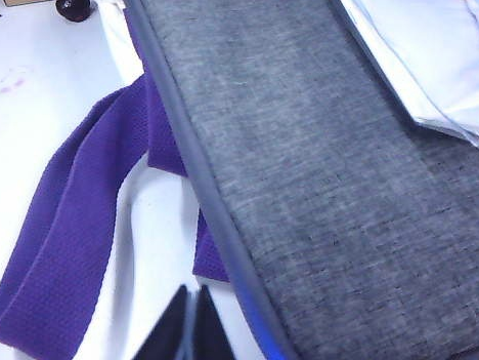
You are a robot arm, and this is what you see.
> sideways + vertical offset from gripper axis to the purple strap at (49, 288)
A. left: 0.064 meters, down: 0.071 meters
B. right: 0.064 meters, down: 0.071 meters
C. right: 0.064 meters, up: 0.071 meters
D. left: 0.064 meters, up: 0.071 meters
A
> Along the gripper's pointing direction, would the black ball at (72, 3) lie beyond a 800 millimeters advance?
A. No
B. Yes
A
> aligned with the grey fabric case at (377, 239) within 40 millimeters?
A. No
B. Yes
A
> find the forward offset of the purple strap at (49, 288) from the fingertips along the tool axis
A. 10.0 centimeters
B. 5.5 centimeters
B
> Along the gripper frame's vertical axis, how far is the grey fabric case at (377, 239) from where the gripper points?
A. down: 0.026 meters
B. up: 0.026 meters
A
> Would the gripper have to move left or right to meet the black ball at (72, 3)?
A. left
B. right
A
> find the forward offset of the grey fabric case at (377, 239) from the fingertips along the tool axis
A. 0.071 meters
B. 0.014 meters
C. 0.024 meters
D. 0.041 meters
D
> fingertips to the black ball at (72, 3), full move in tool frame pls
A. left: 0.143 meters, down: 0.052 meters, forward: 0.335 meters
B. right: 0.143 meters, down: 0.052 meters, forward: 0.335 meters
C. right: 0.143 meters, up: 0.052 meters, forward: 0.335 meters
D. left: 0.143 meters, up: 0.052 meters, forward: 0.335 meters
A
